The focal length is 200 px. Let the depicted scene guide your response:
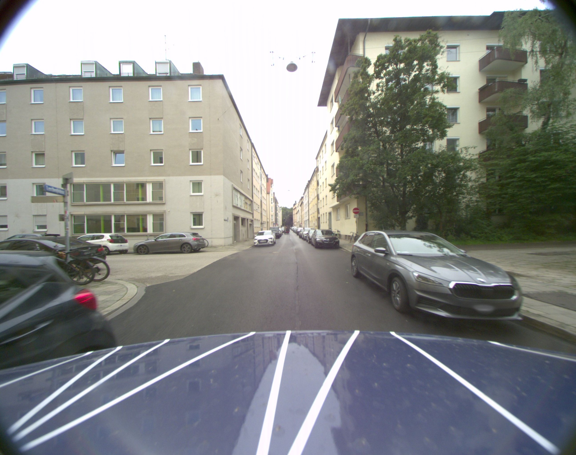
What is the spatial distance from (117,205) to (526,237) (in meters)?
30.7

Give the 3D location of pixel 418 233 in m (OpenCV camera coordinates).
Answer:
(9.48, 0.26, 14.87)

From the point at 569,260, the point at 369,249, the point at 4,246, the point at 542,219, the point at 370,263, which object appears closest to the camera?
the point at 370,263

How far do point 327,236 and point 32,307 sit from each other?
14691 mm

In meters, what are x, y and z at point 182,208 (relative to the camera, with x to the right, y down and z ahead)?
(-9.16, -1.80, 17.44)

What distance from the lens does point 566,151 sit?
38.2 feet

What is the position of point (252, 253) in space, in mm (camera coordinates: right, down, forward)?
(-2311, 1529, 12851)

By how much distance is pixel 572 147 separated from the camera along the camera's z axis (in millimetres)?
12072

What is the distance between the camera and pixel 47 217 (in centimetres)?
1763

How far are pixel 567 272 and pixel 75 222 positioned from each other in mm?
29655

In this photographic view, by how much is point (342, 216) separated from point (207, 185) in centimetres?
1455

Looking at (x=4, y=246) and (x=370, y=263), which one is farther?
(x=4, y=246)

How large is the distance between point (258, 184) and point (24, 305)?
121 feet

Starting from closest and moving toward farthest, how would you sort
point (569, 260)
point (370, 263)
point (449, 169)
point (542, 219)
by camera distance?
point (370, 263), point (569, 260), point (449, 169), point (542, 219)

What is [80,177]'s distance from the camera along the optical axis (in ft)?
57.2

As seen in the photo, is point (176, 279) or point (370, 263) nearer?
point (370, 263)

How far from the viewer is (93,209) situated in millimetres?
17418

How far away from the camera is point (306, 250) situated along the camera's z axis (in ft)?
46.8

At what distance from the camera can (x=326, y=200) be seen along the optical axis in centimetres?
3296

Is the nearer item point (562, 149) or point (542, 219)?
point (562, 149)

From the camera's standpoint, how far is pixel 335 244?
47.2 feet

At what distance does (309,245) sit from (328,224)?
14010 millimetres

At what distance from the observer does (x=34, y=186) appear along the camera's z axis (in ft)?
57.6
